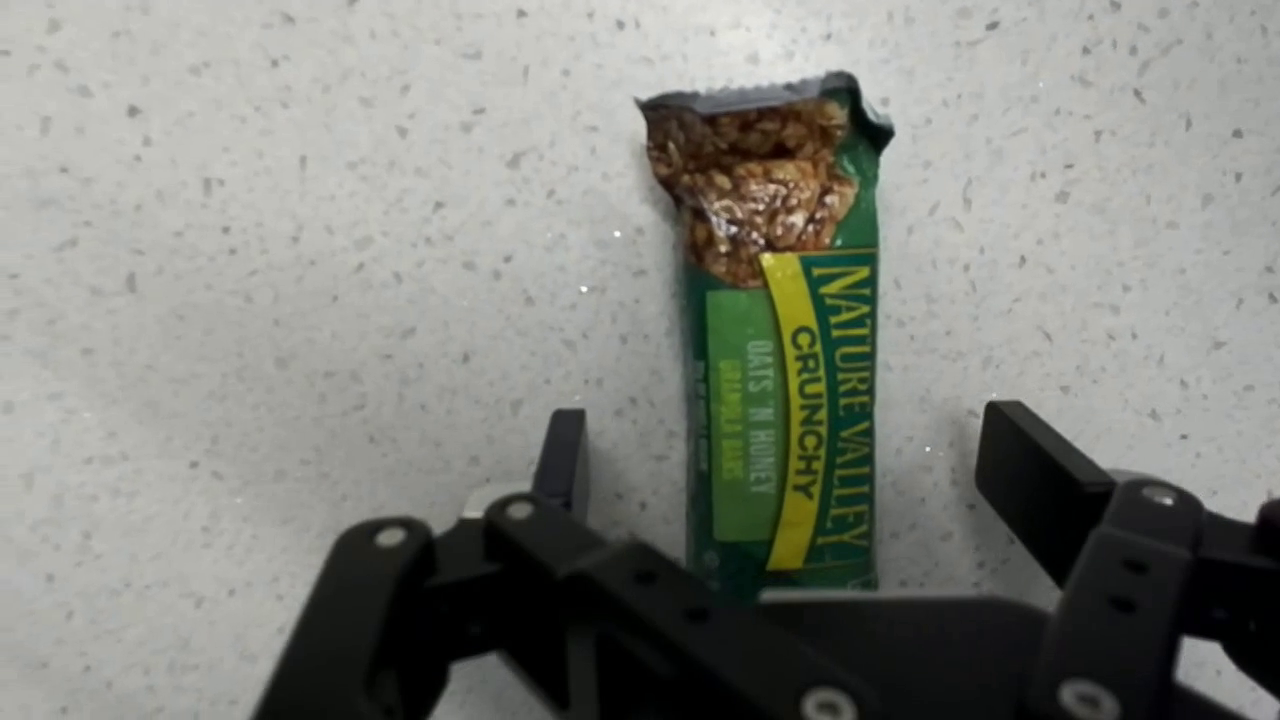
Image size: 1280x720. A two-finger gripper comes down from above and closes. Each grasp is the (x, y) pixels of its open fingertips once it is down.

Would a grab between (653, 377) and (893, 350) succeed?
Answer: Yes

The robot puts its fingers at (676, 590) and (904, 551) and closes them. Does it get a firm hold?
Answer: No

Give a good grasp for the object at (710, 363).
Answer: [[634, 358], [908, 335]]

